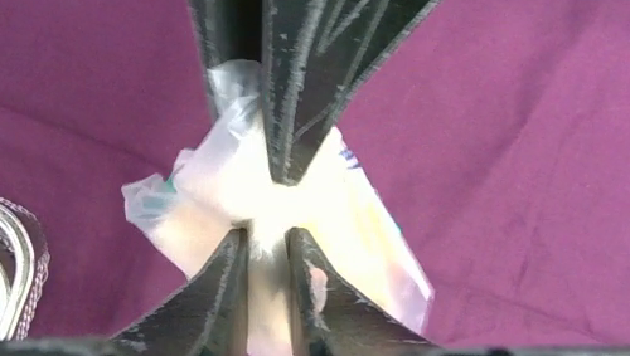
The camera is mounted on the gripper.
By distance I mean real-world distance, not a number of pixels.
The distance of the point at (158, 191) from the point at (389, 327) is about nine centimetres.
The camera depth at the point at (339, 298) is ten centimetres.
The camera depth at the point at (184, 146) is twenty-seven centimetres.
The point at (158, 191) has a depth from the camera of fifteen centimetres.
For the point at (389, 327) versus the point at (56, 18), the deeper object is the point at (56, 18).
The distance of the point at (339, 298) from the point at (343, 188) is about five centimetres.
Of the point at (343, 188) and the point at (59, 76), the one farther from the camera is the point at (59, 76).
